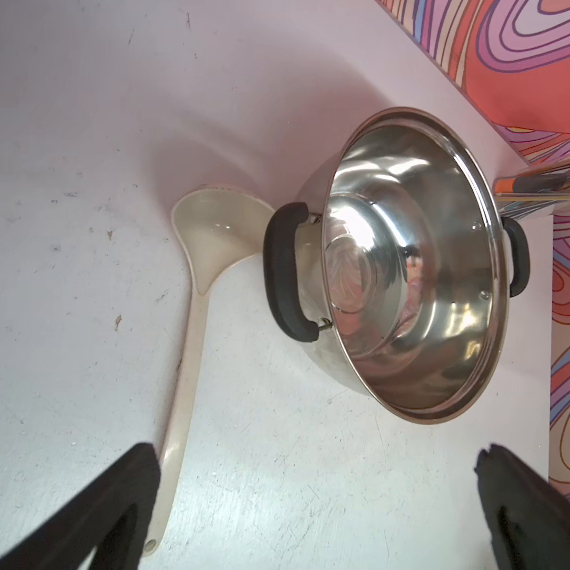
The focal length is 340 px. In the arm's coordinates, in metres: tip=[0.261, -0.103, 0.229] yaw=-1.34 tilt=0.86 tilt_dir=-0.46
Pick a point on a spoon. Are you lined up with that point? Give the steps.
Spoon: at (218, 216)
Where the gripper would land, going straight down: (157, 378)
Gap right in the picture: about 0.041 m
Gap up in the picture: about 0.132 m
Picture right, in the arm's axes = (cos(yaw), sin(yaw)) = (cos(-1.34), sin(-1.34)) = (0.229, -0.973)
Picture up, in the arm's axes = (-sin(yaw), cos(yaw)) = (0.973, 0.229)
Move = gap right * picture right + gap up * picture up = 0.041 * (0.229, -0.973) + 0.132 * (0.973, 0.229) = (0.138, -0.010) m
New position = tip + move = (0.261, -0.103) + (0.138, -0.010) = (0.399, -0.113) m
Distance to move = sqrt(0.138^2 + (-0.010)^2) = 0.138 m
Lined up (within 0.02 m)? 0.138 >= 0.02, so no
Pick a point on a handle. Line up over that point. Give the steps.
Handle: at (292, 214)
Where the gripper would land, going straight down: (157, 378)
Gap right in the picture: about 0.049 m
Gap up in the picture: about 0.104 m
Picture right, in the arm's axes = (cos(yaw), sin(yaw)) = (cos(-1.34), sin(-1.34)) = (0.229, -0.973)
Picture up, in the arm's axes = (-sin(yaw), cos(yaw)) = (0.973, 0.229)
Move = gap right * picture right + gap up * picture up = 0.049 * (0.229, -0.973) + 0.104 * (0.973, 0.229) = (0.112, -0.024) m
New position = tip + move = (0.261, -0.103) + (0.112, -0.024) = (0.373, -0.127) m
Distance to move = sqrt(0.112^2 + (-0.024)^2) = 0.115 m
Lined up before moving (within 0.02 m)? 0.115 >= 0.02, so no
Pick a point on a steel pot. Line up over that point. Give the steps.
Steel pot: at (385, 260)
Where the gripper would land, going straight down: (157, 378)
Gap right in the picture: about 0.258 m
Gap up in the picture: about 0.117 m
Picture right, in the arm's axes = (cos(yaw), sin(yaw)) = (cos(-1.34), sin(-1.34)) = (0.229, -0.973)
Picture up, in the arm's axes = (-sin(yaw), cos(yaw)) = (0.973, 0.229)
Move = gap right * picture right + gap up * picture up = 0.258 * (0.229, -0.973) + 0.117 * (0.973, 0.229) = (0.173, -0.224) m
New position = tip + move = (0.261, -0.103) + (0.173, -0.224) = (0.434, -0.327) m
Distance to move = sqrt(0.173^2 + (-0.224)^2) = 0.283 m
Lined up before moving (within 0.02 m)? 0.283 >= 0.02, so no
